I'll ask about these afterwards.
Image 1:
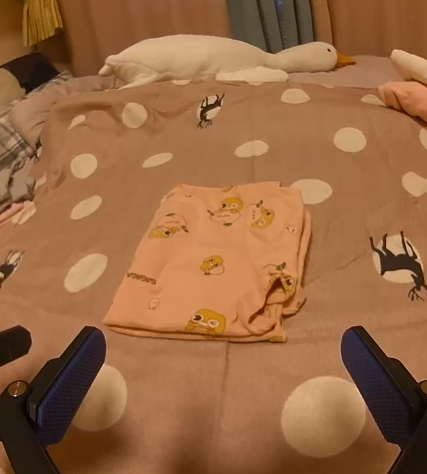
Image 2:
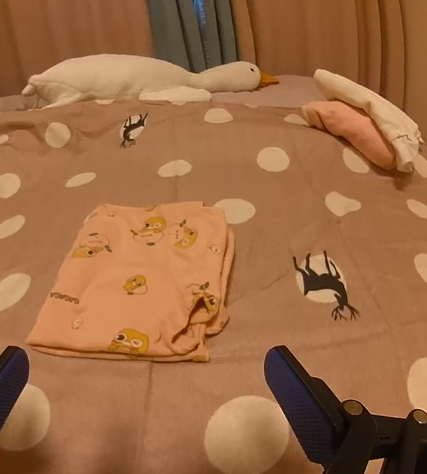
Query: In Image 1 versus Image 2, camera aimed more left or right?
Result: left
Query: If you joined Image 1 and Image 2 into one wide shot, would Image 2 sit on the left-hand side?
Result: no
